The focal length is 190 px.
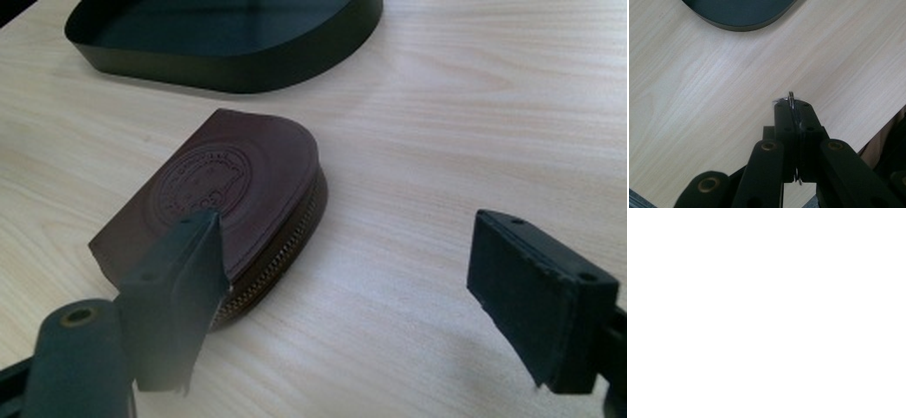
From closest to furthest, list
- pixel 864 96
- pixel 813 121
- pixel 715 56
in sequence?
pixel 813 121 < pixel 715 56 < pixel 864 96

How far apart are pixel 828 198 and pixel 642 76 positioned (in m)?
0.242

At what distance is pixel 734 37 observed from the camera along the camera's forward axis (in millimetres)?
225

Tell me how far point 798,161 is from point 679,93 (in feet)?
0.636

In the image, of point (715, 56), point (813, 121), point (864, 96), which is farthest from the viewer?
point (864, 96)

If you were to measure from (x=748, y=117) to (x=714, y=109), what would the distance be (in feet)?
0.145

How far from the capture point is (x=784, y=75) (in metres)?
0.236

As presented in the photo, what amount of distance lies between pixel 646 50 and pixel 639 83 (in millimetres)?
39

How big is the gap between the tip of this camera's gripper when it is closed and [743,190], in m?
0.066

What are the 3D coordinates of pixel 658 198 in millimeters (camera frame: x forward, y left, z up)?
(252, 144, -125)

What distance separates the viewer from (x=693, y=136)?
24.1 centimetres

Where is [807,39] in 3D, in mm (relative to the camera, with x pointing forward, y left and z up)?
(231, -50, 80)

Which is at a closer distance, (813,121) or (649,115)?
(813,121)

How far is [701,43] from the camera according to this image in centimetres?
22.4

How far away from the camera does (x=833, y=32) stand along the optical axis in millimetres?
232

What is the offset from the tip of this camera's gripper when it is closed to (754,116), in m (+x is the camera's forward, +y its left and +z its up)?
(0.129, 0.029, -0.009)

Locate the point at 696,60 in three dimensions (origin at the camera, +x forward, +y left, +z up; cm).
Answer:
(22.6, 8.5, 5.2)

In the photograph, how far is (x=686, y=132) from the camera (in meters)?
0.240

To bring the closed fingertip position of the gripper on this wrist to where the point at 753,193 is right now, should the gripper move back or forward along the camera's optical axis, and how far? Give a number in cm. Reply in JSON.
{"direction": "back", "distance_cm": 6.2}

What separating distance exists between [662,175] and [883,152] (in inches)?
14.32

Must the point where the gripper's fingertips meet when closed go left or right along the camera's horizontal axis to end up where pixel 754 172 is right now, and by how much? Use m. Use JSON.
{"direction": "left", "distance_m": 0.017}

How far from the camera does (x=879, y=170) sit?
1.108 ft

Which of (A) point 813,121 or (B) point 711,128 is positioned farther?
(B) point 711,128

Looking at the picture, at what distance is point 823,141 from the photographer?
0.248 feet

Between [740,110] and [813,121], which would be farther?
[740,110]

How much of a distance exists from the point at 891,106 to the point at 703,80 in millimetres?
252

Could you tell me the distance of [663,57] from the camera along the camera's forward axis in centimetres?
22.4
